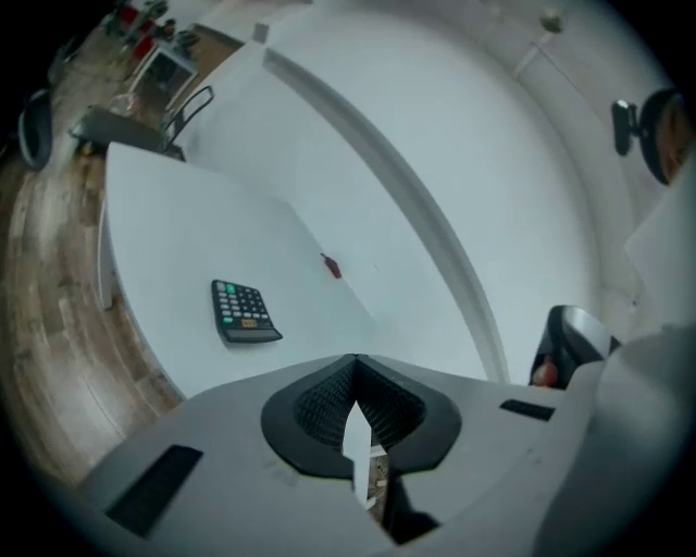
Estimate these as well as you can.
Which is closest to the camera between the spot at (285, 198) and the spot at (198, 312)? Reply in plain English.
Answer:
Pretty sure it's the spot at (198, 312).
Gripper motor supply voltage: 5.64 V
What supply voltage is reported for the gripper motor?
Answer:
5.64 V
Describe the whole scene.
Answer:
A gripper points toward a white table that has a black calculator and a small red object on it. The table stands against a white wall or panel in a room with a wood-look floor. Plants and other furnishings are visible in the background at the upper left.
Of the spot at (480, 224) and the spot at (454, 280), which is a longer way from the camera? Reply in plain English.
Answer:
The spot at (454, 280), it's more distant.
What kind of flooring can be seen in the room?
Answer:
Wood-look plank flooring
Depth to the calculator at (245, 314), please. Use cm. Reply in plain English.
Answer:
Roughly 27.8 centimeters.
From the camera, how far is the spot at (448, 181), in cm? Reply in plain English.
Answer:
63.7 centimeters or so.
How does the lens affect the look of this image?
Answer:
It is a wide fisheye view, with straight edges bent into curves and dark corners.
